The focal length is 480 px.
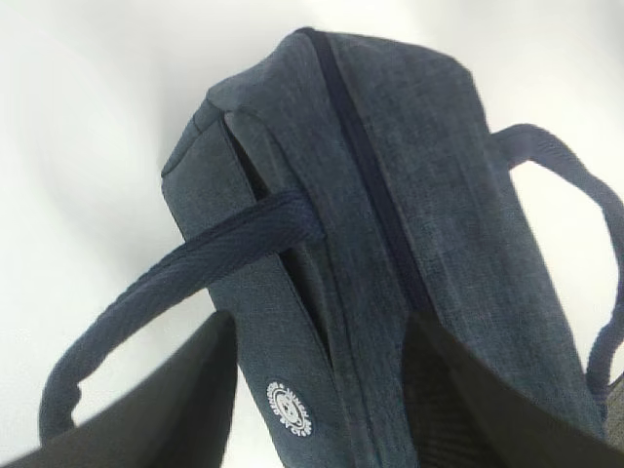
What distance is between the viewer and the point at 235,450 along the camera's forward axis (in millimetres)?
340

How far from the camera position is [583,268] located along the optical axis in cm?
42.6

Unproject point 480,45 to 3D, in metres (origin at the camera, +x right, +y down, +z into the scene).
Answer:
(0.136, -0.140, 0.391)

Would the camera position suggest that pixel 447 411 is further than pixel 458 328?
No

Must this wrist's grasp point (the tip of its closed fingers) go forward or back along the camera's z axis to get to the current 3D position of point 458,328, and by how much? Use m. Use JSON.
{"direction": "forward", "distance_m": 0.060}

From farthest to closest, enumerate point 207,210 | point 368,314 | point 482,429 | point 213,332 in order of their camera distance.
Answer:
point 207,210
point 368,314
point 213,332
point 482,429

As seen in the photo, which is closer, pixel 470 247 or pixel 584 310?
pixel 470 247

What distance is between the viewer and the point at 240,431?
341 millimetres

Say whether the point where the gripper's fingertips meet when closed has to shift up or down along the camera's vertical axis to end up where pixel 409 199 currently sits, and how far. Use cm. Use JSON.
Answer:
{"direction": "up", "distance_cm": 4.2}

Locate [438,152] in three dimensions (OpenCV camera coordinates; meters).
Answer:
(0.047, -0.024, 0.177)

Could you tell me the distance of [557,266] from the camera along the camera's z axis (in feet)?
1.37

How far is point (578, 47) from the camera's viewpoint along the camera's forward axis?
16.46 inches

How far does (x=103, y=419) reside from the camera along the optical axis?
0.239ft

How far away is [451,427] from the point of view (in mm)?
84

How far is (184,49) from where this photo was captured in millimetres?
326

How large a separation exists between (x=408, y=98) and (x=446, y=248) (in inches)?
2.23

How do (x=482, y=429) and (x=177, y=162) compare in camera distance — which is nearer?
(x=482, y=429)

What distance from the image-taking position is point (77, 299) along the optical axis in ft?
1.02

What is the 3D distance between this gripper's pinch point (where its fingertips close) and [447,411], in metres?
0.04

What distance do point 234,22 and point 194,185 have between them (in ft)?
0.47

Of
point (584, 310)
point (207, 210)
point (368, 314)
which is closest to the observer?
point (368, 314)

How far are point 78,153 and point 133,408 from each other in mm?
273

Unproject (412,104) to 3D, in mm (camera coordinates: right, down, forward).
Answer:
(37, -42, 176)

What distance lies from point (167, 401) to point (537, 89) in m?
0.41

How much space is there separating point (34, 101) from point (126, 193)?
0.254ft

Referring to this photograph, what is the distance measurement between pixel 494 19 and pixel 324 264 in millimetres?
323

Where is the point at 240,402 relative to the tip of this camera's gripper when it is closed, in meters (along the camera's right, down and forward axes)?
(-0.053, 0.094, 0.220)
